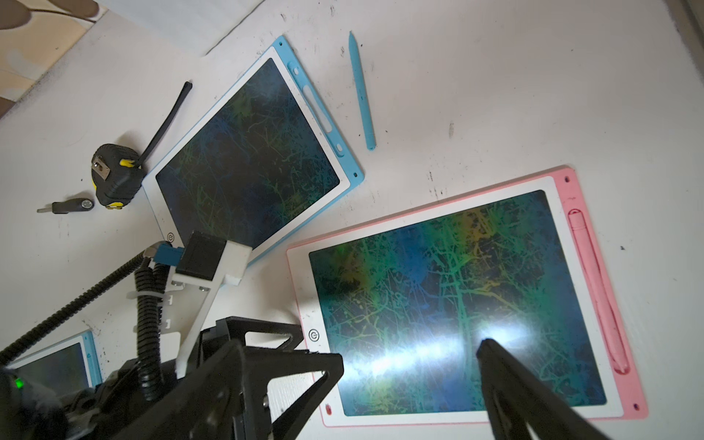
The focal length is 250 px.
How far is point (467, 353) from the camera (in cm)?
22.4
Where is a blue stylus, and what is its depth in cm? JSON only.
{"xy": [358, 72], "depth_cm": 25.3}
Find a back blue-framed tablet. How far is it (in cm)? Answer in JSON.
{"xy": [262, 164], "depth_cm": 29.0}
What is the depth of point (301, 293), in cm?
27.5
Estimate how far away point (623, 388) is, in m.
0.19
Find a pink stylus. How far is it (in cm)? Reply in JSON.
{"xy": [585, 248], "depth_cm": 19.7}
